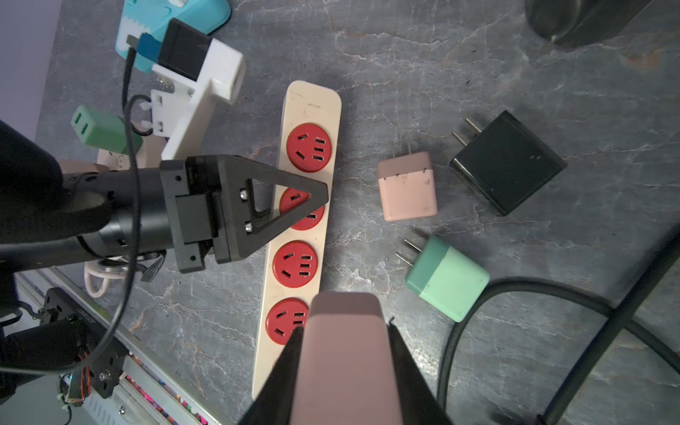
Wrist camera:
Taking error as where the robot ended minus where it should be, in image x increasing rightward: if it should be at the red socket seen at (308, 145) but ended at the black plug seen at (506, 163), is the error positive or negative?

positive

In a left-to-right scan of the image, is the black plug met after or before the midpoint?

after

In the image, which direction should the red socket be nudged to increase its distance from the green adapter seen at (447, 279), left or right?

left

